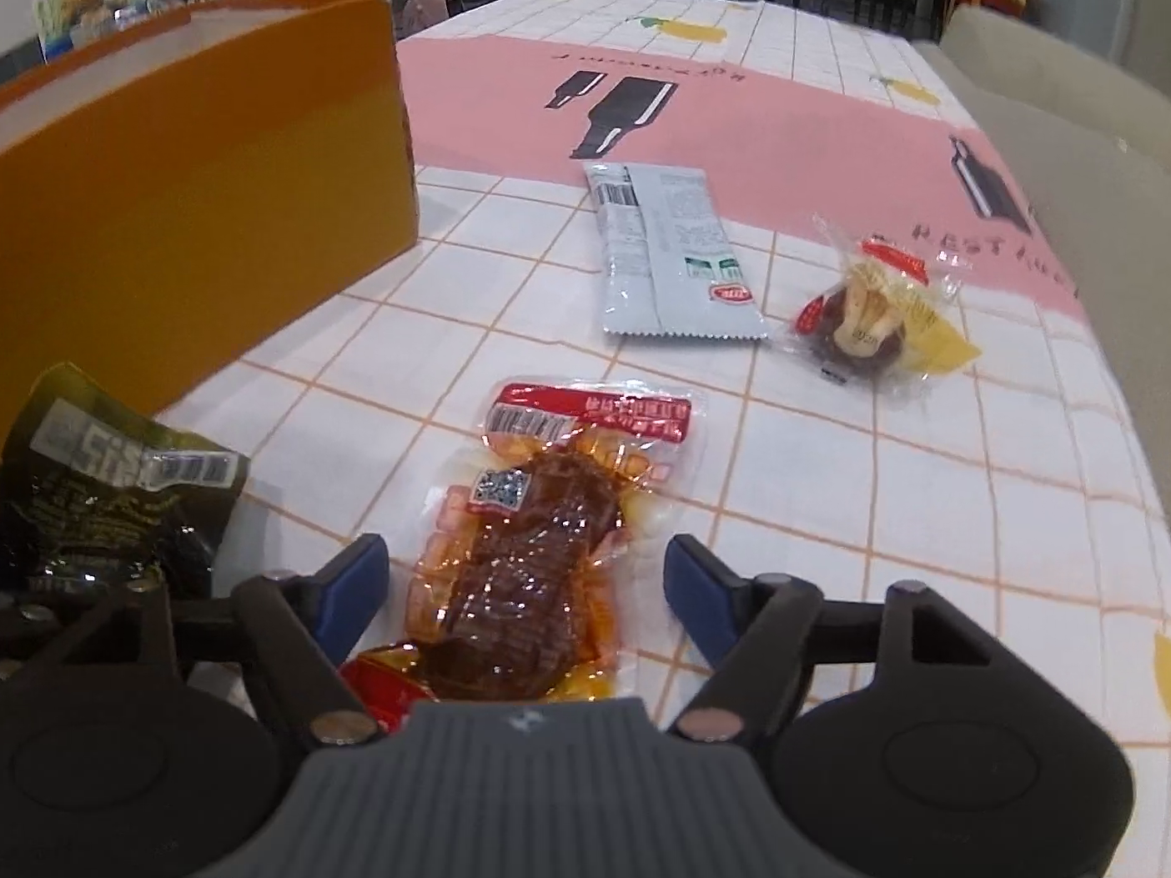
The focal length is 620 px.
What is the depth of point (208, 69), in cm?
15.4
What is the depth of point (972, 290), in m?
0.237
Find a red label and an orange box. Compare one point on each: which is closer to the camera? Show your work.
Red label: at (655, 418), depth ≈ 18.0 cm
Orange box: at (142, 207), depth ≈ 16.0 cm
Compare the depths: 16.0 < 18.0
Answer: orange box
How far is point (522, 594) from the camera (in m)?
0.138
